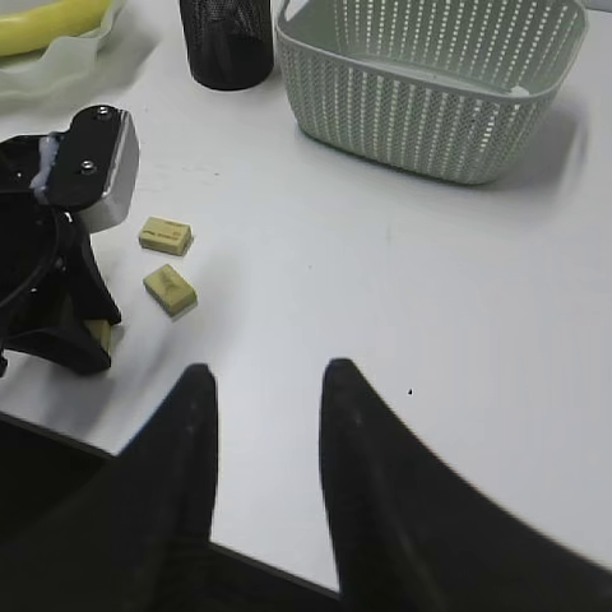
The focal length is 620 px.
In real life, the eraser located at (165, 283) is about 1.3 inches long.
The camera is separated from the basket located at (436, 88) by 15.6 inches.
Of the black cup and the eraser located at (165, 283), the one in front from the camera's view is the eraser.
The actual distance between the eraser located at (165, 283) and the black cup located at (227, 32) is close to 8.9 inches.
